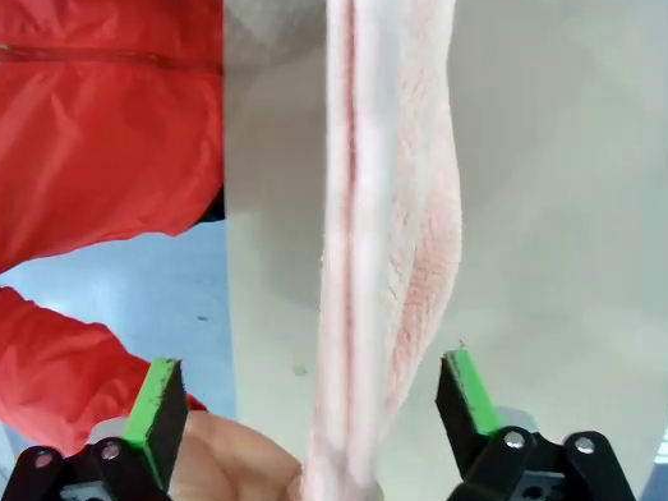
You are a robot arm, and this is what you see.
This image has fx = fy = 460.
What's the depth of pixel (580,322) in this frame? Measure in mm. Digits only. 472
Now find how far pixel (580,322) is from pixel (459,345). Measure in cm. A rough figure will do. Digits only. 15
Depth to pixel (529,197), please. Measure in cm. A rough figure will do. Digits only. 47
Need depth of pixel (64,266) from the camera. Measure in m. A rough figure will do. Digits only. 2.00
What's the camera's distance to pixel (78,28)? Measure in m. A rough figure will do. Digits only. 0.35
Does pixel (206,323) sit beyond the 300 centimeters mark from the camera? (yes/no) No.
